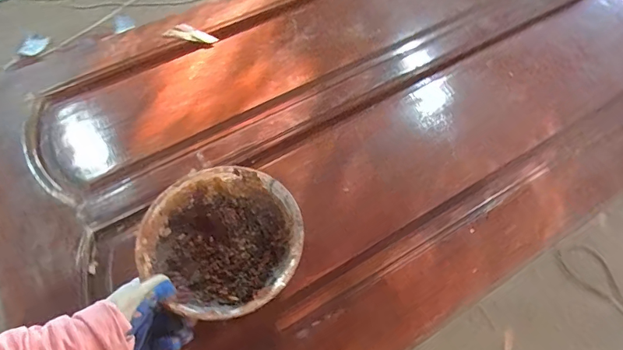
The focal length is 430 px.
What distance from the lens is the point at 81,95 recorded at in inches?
33.63

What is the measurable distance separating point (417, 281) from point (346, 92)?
37.6 centimetres

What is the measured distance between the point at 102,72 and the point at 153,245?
46.1 cm

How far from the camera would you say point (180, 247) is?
1.994 ft

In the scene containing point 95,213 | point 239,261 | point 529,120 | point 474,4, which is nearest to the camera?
point 239,261

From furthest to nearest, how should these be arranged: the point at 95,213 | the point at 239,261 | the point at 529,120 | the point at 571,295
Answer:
1. the point at 571,295
2. the point at 529,120
3. the point at 95,213
4. the point at 239,261

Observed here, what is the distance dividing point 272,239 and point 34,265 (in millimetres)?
347

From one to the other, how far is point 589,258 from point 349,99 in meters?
1.088

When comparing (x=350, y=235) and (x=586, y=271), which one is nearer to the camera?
(x=350, y=235)

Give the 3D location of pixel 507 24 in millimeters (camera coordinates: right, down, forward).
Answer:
(415, -319, 919)

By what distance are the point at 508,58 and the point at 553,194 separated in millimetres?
323

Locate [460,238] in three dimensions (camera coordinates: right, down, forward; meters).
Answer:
(0.216, 0.092, 0.629)

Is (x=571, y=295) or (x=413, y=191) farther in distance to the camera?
(x=571, y=295)

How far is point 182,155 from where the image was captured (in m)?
0.741

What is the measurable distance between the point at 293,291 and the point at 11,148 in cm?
57.8

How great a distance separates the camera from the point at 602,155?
2.295 feet

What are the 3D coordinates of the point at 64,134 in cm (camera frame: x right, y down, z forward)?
(-45.6, -7.4, 79.9)

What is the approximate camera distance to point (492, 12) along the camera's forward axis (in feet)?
3.086

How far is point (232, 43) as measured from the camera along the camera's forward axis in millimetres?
910

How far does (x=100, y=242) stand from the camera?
0.655 meters

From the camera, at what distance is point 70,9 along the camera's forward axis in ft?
7.927

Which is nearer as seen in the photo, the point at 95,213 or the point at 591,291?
the point at 95,213

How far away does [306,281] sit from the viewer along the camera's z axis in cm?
60.0
